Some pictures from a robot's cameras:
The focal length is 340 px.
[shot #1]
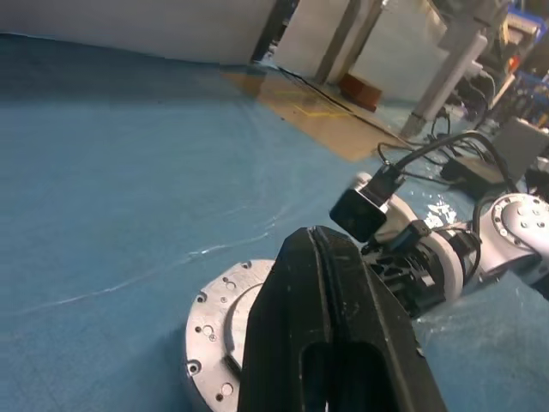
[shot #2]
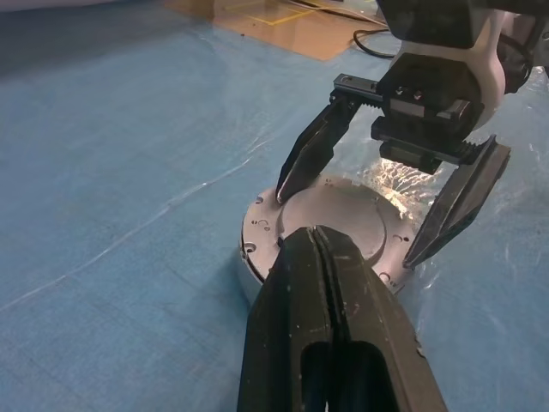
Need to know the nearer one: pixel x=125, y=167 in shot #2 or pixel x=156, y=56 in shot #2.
pixel x=125, y=167 in shot #2

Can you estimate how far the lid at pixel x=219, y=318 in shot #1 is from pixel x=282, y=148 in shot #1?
36.5 centimetres

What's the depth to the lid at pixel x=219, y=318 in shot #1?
19.3 centimetres

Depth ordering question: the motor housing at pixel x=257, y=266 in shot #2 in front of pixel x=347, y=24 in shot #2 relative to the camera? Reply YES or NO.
YES

